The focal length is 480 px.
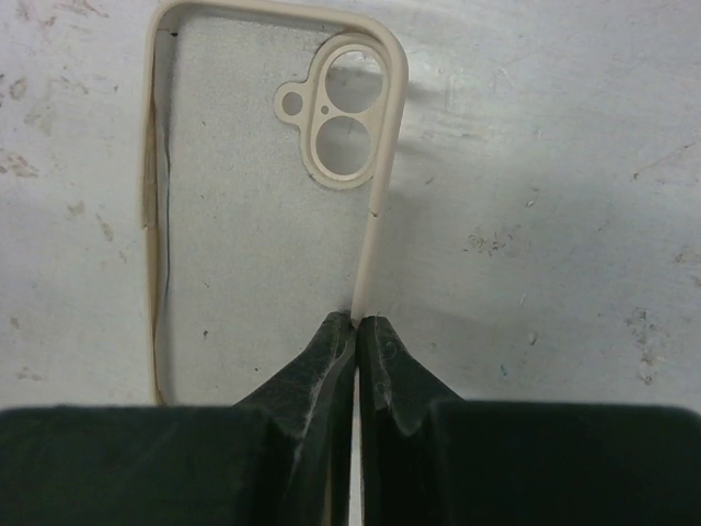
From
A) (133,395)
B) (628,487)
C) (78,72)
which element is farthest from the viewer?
(133,395)

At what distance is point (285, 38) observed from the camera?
13.2 cm

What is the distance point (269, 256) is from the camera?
0.153 m

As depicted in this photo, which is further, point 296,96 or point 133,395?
point 133,395

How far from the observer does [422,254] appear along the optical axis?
0.179m

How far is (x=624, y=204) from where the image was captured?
0.163 meters

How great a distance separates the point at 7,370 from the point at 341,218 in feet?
0.656

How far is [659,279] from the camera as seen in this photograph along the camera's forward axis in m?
0.165

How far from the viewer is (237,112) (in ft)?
0.463

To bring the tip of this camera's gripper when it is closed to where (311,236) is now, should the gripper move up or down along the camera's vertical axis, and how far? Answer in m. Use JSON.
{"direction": "up", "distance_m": 0.026}

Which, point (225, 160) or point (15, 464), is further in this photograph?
point (225, 160)

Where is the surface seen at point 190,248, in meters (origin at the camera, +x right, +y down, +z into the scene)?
(-0.053, -0.005, 0.160)

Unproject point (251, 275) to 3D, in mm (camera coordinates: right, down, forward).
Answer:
(-32, 4, 157)

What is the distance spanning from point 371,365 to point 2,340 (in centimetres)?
21.9

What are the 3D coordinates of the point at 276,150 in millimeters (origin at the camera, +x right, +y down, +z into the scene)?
(-22, -33, 141)

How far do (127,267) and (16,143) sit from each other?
7.3 centimetres

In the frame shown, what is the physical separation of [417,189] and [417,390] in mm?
105

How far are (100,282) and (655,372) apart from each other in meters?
0.231

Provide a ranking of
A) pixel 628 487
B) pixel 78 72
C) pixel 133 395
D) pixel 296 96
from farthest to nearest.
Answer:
pixel 133 395
pixel 78 72
pixel 296 96
pixel 628 487

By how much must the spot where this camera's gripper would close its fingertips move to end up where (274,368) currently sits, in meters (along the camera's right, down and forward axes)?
(-0.028, 0.019, 0.018)

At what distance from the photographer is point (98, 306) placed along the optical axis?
21.7 centimetres

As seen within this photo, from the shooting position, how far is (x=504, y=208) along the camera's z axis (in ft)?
0.563

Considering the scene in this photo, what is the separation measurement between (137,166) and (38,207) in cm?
5.5

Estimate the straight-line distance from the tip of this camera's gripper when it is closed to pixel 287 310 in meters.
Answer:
0.024

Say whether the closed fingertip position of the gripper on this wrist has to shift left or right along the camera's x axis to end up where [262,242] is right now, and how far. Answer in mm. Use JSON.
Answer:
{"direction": "left", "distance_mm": 30}

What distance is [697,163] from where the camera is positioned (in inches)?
6.13

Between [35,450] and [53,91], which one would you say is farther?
[53,91]
